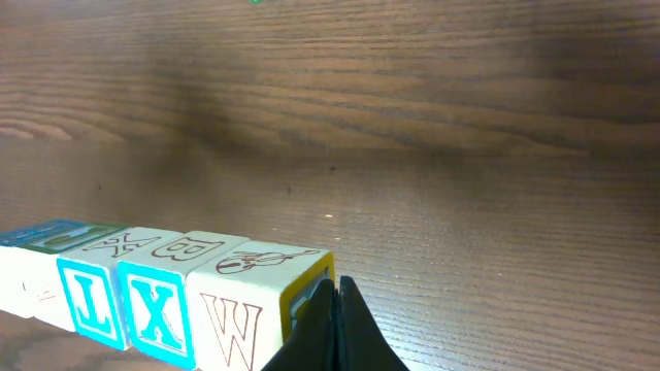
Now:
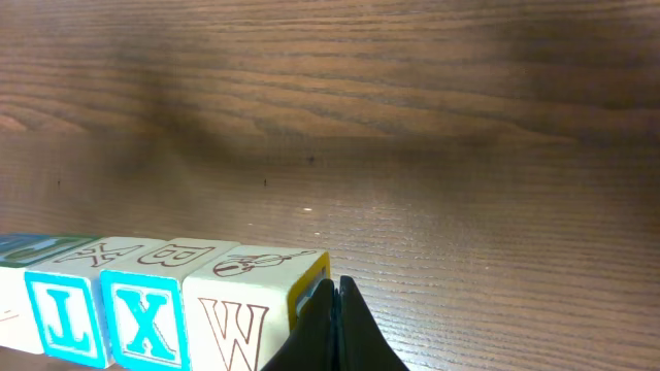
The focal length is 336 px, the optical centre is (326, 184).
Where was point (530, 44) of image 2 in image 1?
[542, 62]
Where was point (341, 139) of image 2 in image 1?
[361, 150]
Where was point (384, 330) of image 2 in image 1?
[399, 331]
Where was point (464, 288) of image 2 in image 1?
[478, 293]
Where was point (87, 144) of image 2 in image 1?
[125, 153]
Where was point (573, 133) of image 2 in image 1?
[585, 146]
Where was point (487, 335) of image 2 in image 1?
[500, 339]
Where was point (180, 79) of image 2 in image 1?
[212, 93]
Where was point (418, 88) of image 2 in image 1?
[434, 102]
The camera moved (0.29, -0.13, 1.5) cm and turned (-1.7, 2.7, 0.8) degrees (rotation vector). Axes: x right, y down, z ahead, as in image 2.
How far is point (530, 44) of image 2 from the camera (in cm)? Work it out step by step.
Match in image 1: (542, 62)
Lens distortion: small
With the camera's turn undone = (542, 62) rotated by (1.7, -2.7, -0.8) degrees = (521, 51)
Parallax in x = 521 - 530 = -9 px, too small to triangulate
Estimated depth ≈ 20.9 cm
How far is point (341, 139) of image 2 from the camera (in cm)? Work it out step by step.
Match in image 1: (361, 150)
Lens distortion: small
With the camera's turn undone = (361, 150) rotated by (1.7, -2.7, -0.8) degrees = (345, 140)
Parallax in x = 345 - 341 = 4 px, too small to triangulate
Estimated depth ≈ 23.1 cm
